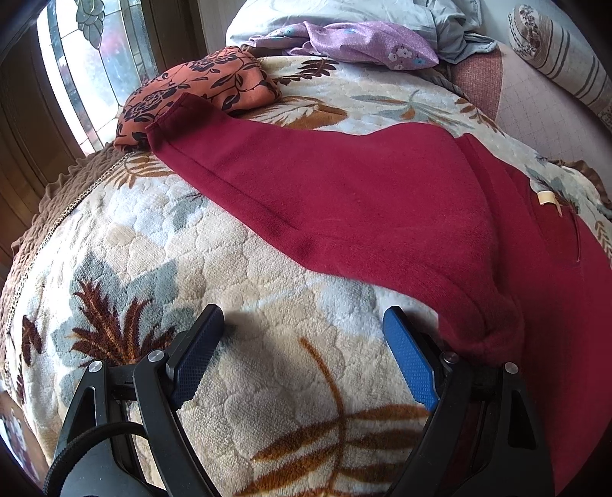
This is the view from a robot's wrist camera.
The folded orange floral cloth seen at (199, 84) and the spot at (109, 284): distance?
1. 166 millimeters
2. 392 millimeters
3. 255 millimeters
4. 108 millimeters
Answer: 3
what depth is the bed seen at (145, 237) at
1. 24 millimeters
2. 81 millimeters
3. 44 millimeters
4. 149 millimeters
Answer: 4
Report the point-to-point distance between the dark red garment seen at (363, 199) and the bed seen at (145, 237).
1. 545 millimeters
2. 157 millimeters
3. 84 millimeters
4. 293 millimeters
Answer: 2
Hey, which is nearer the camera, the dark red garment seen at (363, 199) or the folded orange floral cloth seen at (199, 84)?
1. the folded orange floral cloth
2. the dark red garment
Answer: 2
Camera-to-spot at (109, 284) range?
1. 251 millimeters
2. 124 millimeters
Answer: 2
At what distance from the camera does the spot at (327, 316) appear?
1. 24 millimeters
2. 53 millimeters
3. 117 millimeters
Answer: 3
